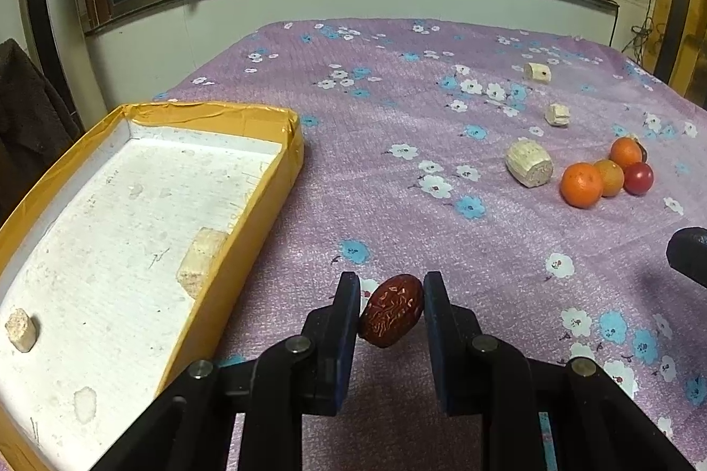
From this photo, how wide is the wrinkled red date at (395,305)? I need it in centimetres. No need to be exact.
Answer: 2cm or so.
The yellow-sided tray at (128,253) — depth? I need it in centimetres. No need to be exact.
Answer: That's 17cm.
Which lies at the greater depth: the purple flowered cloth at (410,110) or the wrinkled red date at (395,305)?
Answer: The purple flowered cloth sits farther back.
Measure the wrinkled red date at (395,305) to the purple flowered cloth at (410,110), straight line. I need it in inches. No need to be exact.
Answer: That's roughly 9in.
